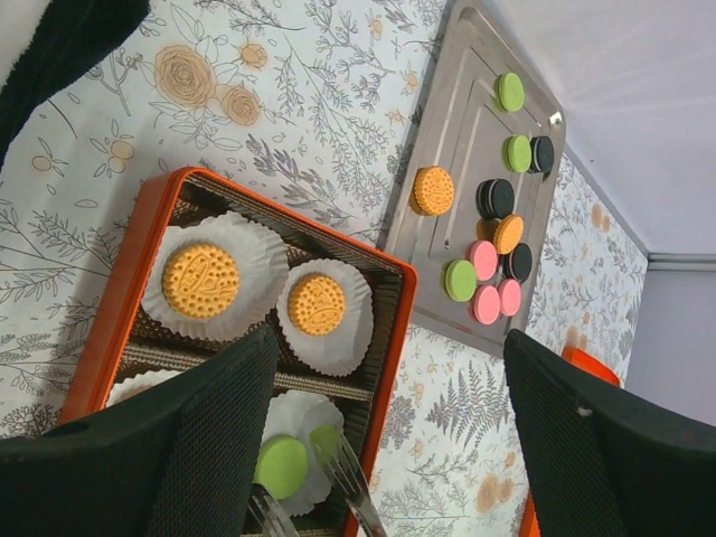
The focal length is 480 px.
Query: After a pan to centre the pleated white paper liner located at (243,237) that stops halfway, on which side of centre does the pleated white paper liner remain, left or right?
Result: left
Query: If the robot was trying to centre the pleated white paper liner, did its aim overshoot to the left?
Result: no
Query: If only the left half of the picture were kept, would the part of the orange box located at (163,198) be cropped out?
Result: no
